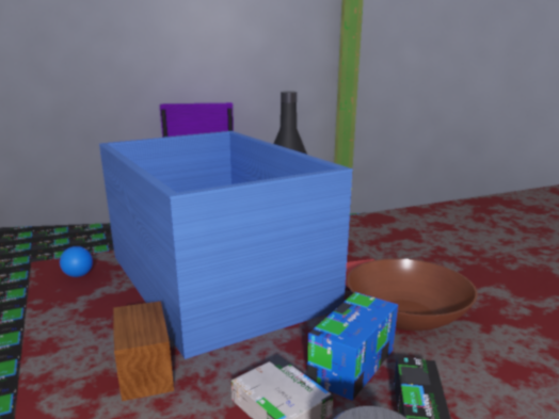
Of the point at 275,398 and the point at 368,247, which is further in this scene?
the point at 368,247

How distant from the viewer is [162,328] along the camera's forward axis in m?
0.55

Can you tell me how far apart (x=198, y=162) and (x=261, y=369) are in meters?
0.51

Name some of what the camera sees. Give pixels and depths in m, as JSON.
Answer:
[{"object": "ball", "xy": [76, 261], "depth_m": 0.812}, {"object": "box", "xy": [282, 400], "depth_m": 0.495}, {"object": "bowl", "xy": [415, 291], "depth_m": 0.767}]

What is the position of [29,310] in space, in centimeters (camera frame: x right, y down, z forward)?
(-38.8, 15.7, 72.6)

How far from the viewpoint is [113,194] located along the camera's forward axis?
82.2 cm

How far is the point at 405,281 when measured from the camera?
2.554 feet

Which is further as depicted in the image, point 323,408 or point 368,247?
point 368,247

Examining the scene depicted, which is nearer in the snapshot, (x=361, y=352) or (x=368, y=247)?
(x=361, y=352)

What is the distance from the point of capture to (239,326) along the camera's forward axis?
2.108 feet

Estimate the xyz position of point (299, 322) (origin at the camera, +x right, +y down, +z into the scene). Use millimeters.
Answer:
(29, 167, 697)

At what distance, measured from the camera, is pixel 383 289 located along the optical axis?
77.0cm

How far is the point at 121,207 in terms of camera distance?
30.99 inches

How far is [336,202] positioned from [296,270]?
0.11 metres

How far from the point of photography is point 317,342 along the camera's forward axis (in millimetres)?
543

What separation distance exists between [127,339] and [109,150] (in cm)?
36.9

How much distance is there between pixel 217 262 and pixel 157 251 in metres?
0.09

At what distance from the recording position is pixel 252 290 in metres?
0.64
